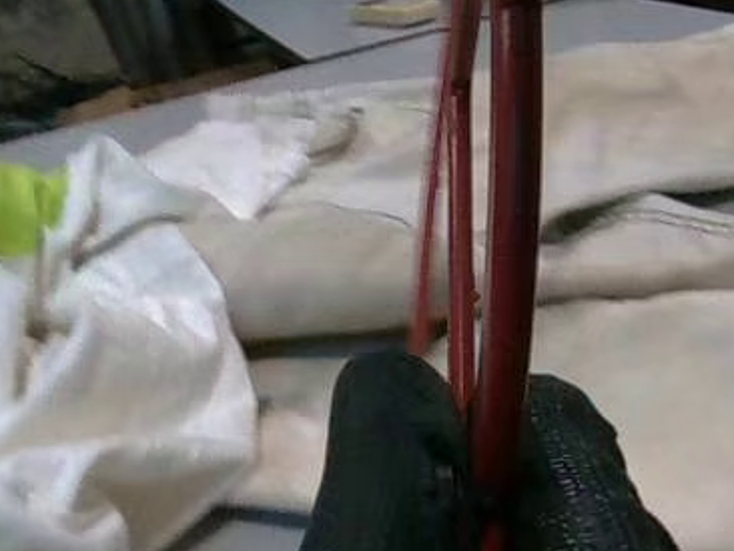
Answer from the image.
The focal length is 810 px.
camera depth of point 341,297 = 28 centimetres
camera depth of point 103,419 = 21 centimetres
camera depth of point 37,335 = 25 centimetres
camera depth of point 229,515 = 24 centimetres
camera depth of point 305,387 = 28 centimetres
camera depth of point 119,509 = 20 centimetres
